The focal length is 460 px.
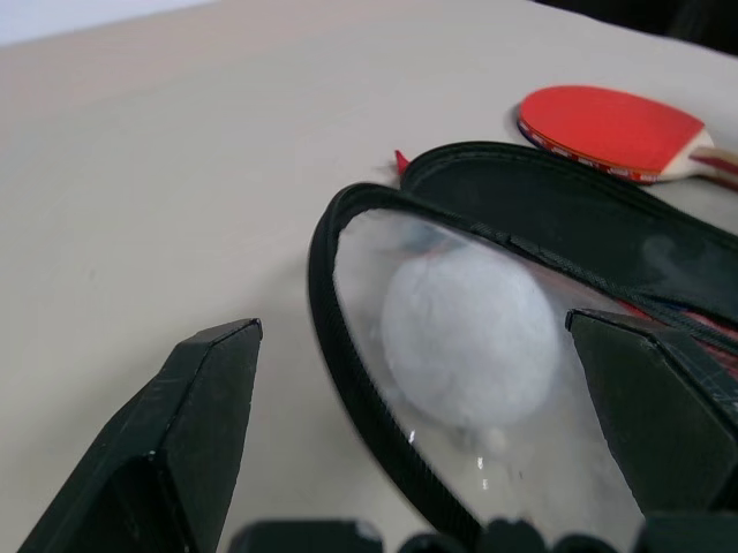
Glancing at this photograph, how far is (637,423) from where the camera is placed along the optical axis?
79mm

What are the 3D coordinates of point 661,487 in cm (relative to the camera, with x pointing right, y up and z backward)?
(4.7, -3.4, -7.2)

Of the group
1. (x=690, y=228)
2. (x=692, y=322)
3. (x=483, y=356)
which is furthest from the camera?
(x=690, y=228)

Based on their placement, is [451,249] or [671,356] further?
[451,249]

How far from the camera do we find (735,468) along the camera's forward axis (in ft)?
0.20

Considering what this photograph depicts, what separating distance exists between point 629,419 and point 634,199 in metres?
0.27

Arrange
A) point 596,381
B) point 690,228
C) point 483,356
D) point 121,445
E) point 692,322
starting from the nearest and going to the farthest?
point 121,445, point 596,381, point 483,356, point 692,322, point 690,228

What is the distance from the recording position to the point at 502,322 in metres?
0.15

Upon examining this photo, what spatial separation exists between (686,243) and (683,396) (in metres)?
0.27

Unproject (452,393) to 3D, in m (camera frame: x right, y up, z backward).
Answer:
(0.028, -0.038, -0.151)

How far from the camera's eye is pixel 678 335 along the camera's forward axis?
0.08 m

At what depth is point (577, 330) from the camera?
0.10 meters

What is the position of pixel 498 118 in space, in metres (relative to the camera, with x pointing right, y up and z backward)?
(0.110, 0.136, -0.381)

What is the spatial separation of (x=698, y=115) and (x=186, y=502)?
0.53 meters

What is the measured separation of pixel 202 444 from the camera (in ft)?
0.22

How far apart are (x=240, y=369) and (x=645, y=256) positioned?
0.27 m

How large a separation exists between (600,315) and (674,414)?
0.098ft

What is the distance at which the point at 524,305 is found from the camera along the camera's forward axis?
150 mm

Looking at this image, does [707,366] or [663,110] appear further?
[663,110]

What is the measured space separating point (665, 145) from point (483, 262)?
0.941ft

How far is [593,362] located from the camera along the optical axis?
95 millimetres

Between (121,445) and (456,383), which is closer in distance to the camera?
(121,445)

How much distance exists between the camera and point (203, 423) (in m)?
0.07
